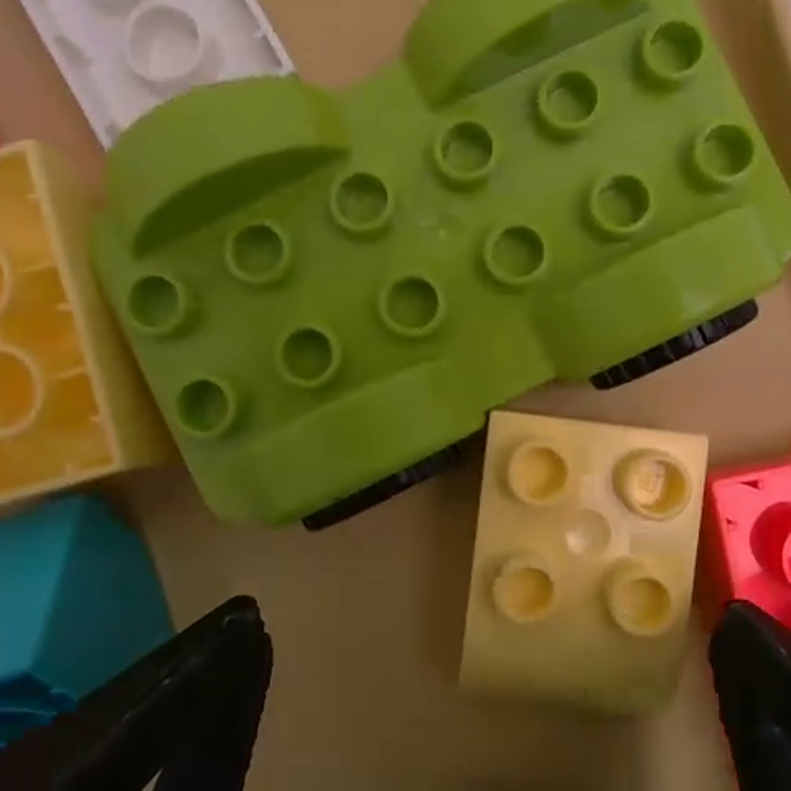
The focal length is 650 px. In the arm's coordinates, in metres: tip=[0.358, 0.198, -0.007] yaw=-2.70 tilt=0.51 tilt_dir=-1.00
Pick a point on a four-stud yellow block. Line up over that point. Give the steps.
Four-stud yellow block: at (48, 411)
Going straight down, the gripper lands at: (488, 635)
Offset right in the image: about -0.062 m
Offset up in the image: about 0.033 m
Image right, in the arm's axes = (cos(yaw), sin(yaw)) = (cos(-2.70), sin(-2.70)) = (-0.904, -0.427)
Image up, in the arm's axes = (-sin(yaw), cos(yaw)) = (0.427, -0.904)
Move = offset right * image right + offset up * image up = -0.062 * (-0.904, -0.427) + 0.033 * (0.427, -0.904) = (0.070, -0.003) m
New position = tip + move = (0.358, 0.198) + (0.070, -0.003) = (0.428, 0.195) m
Distance to move = sqrt(0.070^2 + (-0.003)^2) = 0.070 m
Lined up to begin with (within 0.02 m)? 0.070 >= 0.02, so no
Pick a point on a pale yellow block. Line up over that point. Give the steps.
Pale yellow block: at (590, 506)
Going straight down, the gripper lands at: (488, 635)
Offset right in the image: about 0.015 m
Offset up in the image: about 0.018 m
Image right, in the arm's axes = (cos(yaw), sin(yaw)) = (cos(-2.70), sin(-2.70)) = (-0.904, -0.427)
Image up, in the arm's axes = (-sin(yaw), cos(yaw)) = (0.427, -0.904)
Move = offset right * image right + offset up * image up = 0.015 * (-0.904, -0.427) + 0.018 * (0.427, -0.904) = (-0.006, -0.023) m
New position = tip + move = (0.358, 0.198) + (-0.006, -0.023) = (0.352, 0.175) m
Distance to move = sqrt((-0.006)^2 + (-0.023)^2) = 0.024 m
Lined up to begin with (within 0.02 m)? 0.024 >= 0.02, so no
